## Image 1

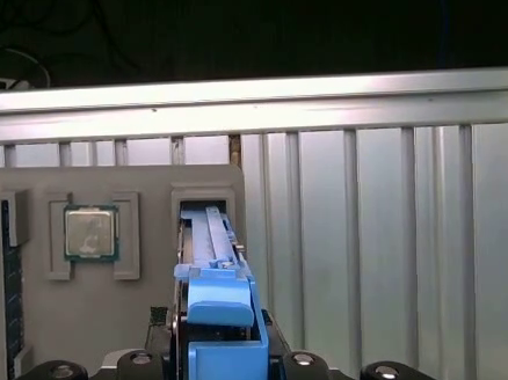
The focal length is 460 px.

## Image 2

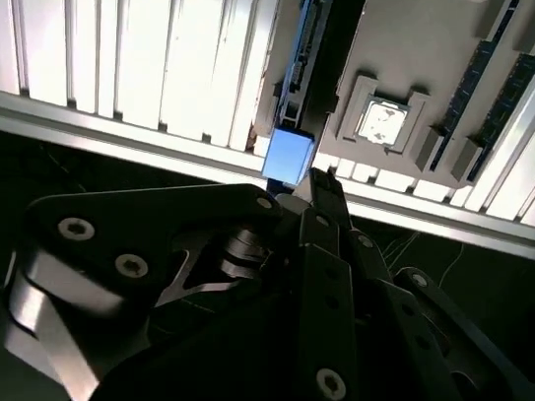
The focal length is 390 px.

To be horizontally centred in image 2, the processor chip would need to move left.
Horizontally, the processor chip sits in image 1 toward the left.
